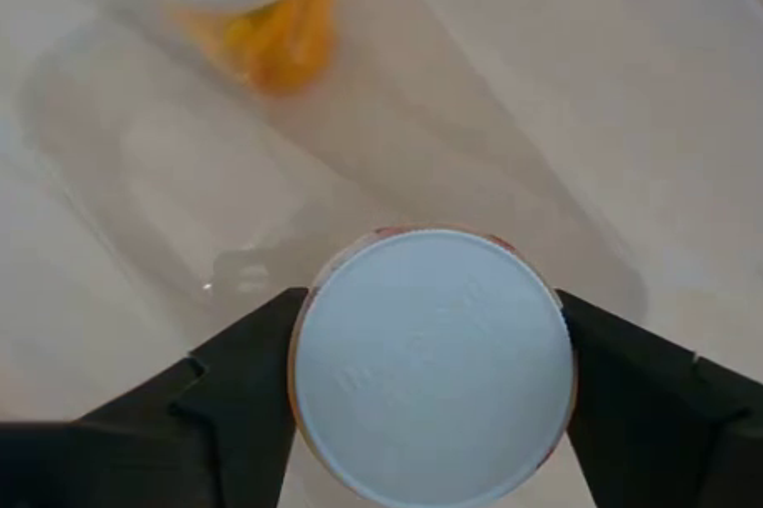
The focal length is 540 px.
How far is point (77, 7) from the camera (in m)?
0.158
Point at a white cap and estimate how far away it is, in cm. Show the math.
Position in the image: (433, 368)
Edge pixels: (292, 369), (573, 369)
Size in the image = 573 − 292 = 281 px
Physical size ≈ 4.4 cm
Distance = focal length × physical size / size in the image = 540 × 4.4 / 281 = 8.5 cm
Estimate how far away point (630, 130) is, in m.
0.164
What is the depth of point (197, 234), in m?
0.157
